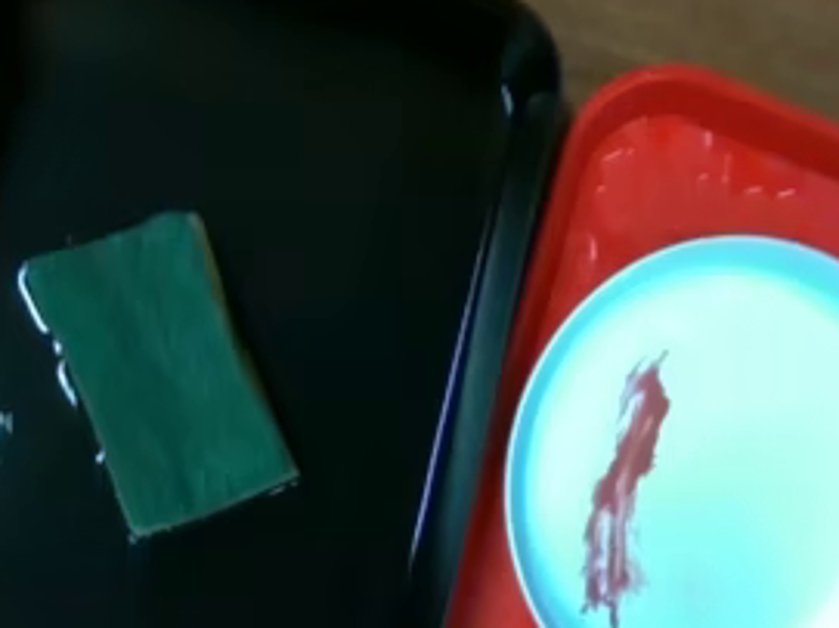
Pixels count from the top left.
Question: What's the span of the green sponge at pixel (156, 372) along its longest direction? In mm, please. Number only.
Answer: 90

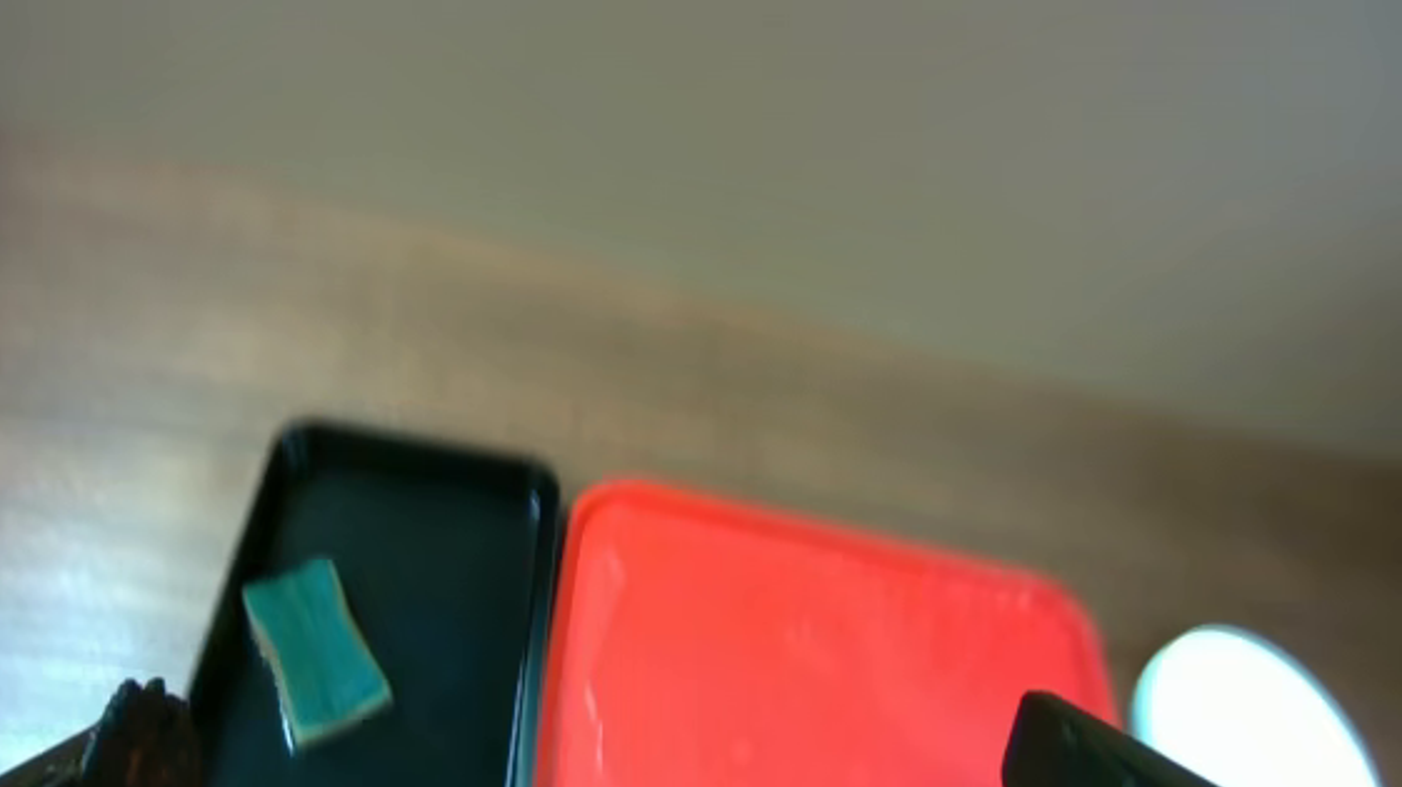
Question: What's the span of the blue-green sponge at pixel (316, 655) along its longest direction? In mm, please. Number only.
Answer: 97

